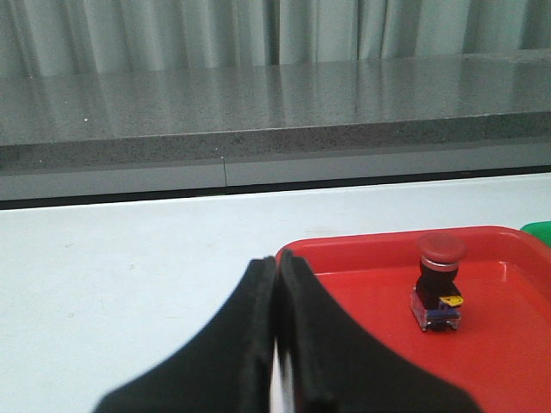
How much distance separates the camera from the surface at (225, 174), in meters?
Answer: Its depth is about 0.627 m.
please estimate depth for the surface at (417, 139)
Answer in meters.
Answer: Its depth is about 0.607 m.
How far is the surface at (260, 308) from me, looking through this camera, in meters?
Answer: I'd estimate 0.090 m.
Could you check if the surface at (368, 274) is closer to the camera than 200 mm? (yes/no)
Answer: No.
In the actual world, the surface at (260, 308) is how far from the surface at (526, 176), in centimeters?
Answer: ~65.7 cm
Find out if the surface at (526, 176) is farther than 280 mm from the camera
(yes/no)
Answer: Yes.
